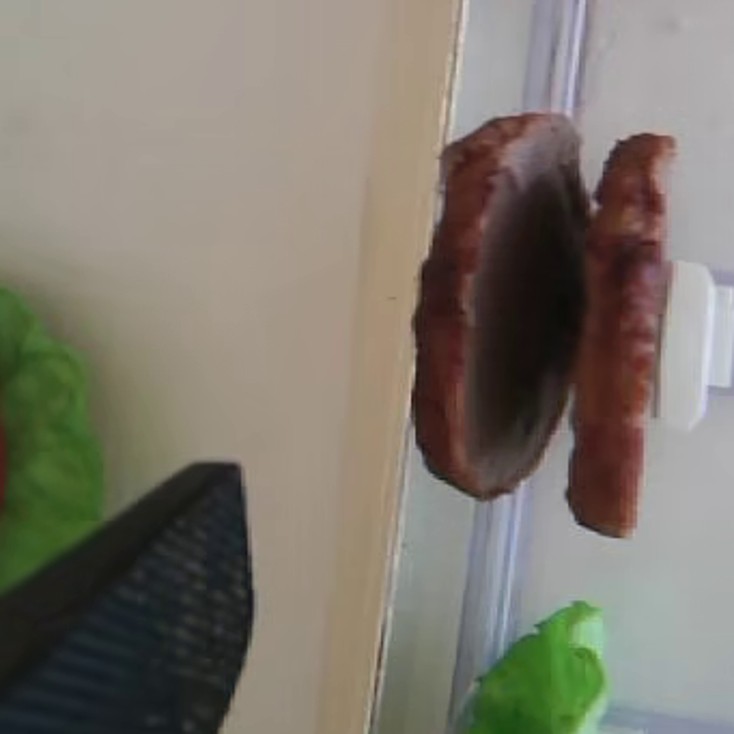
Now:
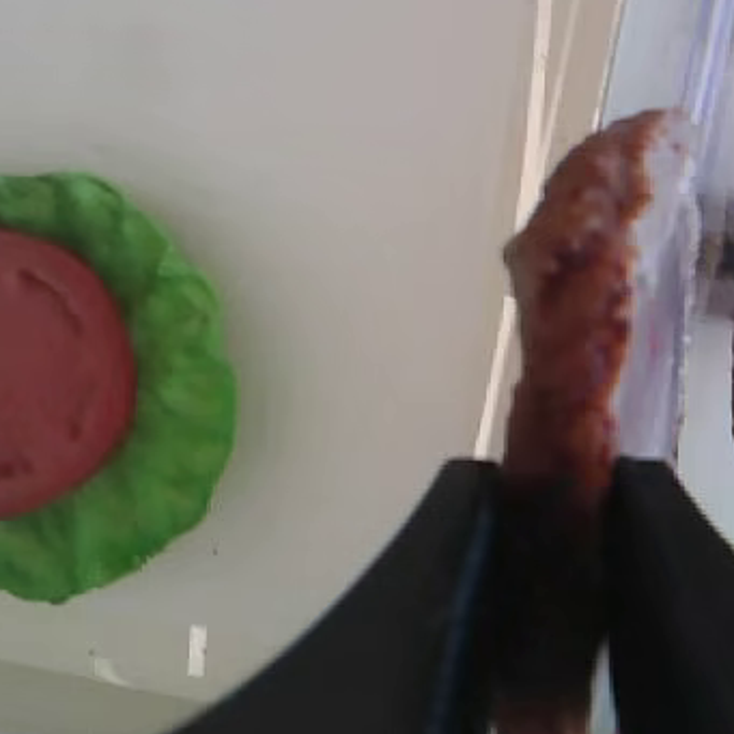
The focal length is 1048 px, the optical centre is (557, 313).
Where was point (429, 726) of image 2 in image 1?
on the gripper
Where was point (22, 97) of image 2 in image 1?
out of view
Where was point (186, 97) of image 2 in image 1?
[58, 181]
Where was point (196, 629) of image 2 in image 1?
hidden
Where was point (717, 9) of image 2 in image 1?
[563, 73]
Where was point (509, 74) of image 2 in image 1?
[367, 143]
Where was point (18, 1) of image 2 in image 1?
out of view
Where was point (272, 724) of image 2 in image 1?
on the gripper
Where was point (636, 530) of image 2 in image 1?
on the gripper
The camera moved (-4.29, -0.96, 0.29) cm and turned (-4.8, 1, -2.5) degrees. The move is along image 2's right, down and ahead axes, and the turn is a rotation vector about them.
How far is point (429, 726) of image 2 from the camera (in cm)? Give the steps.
Match in image 1: it moves with the camera, so can't triangulate
Depth ≈ 6.8 cm
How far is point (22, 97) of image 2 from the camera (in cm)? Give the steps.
Match in image 1: out of view, so can't triangulate
Depth ≈ 29.7 cm
